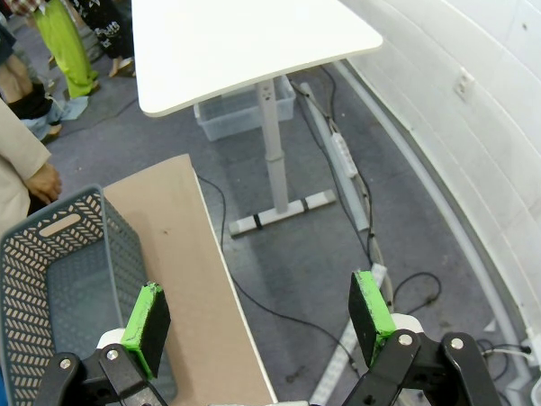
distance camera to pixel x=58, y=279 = 19.2 inches
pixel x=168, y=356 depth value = 16.3 inches
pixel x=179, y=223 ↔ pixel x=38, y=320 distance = 12.0 inches
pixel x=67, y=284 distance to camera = 18.9 inches
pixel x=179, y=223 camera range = 20.8 inches
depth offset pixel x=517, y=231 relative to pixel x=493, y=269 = -7.2 inches
